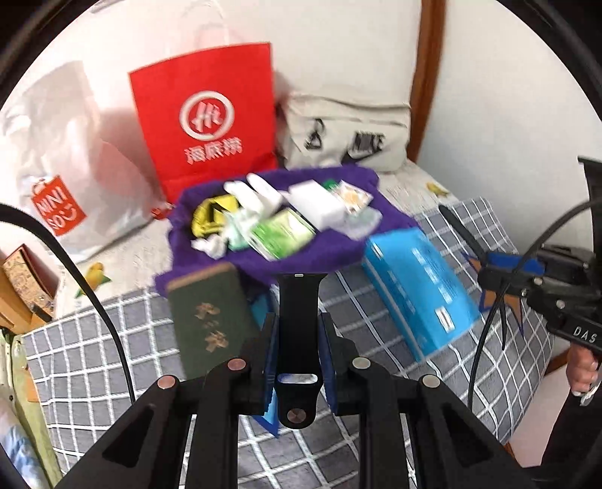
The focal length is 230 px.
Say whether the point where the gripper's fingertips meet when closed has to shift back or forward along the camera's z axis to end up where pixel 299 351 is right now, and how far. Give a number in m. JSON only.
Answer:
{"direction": "back", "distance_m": 0.021}

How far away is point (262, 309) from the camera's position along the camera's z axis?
0.874 feet

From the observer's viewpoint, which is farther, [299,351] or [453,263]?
[453,263]

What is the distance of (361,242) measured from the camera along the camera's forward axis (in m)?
0.290

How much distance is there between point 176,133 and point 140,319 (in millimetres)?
286

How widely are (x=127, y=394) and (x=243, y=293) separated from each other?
0.194 metres

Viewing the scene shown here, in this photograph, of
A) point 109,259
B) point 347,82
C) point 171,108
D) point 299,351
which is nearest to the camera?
point 299,351

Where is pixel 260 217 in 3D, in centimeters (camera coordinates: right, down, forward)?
(-4.9, -5.9, 30.5)

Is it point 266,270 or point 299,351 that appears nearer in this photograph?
point 299,351

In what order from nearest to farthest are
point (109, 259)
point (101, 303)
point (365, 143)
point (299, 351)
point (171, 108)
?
point (299, 351)
point (101, 303)
point (171, 108)
point (109, 259)
point (365, 143)

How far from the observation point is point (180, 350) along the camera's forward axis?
0.173 m

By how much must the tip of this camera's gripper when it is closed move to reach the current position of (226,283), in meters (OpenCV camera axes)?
(-0.068, -0.013, 0.086)

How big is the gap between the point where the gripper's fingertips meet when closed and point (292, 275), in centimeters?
2.7

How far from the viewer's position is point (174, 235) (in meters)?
0.290

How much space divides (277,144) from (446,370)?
0.469 m

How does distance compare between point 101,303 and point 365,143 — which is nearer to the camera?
point 101,303

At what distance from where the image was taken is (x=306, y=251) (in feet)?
0.997

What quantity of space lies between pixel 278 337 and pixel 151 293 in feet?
0.761

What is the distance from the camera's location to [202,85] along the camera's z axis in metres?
0.252

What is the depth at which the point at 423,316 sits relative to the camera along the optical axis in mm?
207

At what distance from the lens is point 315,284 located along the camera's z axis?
0.417 ft

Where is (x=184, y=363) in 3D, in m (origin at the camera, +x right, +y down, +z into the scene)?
(-0.095, 0.087, 0.166)

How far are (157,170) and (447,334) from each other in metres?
0.485

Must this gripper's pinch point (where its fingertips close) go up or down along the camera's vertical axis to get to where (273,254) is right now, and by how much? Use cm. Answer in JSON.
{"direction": "up", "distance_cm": 4.3}

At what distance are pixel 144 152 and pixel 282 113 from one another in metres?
0.309

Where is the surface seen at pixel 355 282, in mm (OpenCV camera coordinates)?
(76, 28, 296)

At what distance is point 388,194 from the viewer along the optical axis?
435 millimetres
